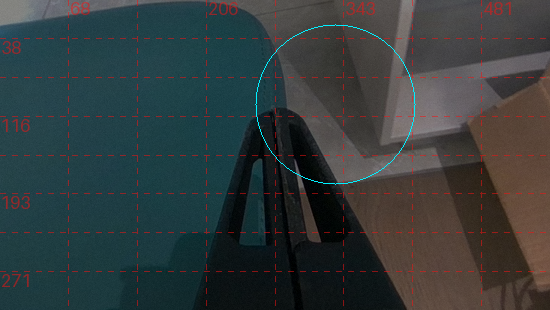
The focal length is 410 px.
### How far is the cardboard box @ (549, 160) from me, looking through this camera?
62.3 centimetres

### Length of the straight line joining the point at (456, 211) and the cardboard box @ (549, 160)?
20.5 centimetres

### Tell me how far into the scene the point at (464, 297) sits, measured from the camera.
71.1 centimetres

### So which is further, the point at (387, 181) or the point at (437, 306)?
The point at (387, 181)

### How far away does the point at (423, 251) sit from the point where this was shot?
76.0 centimetres

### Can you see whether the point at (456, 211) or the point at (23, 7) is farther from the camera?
The point at (23, 7)

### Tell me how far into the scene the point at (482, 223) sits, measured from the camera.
77.2 centimetres

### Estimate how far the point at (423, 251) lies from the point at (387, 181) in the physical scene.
15.1 centimetres

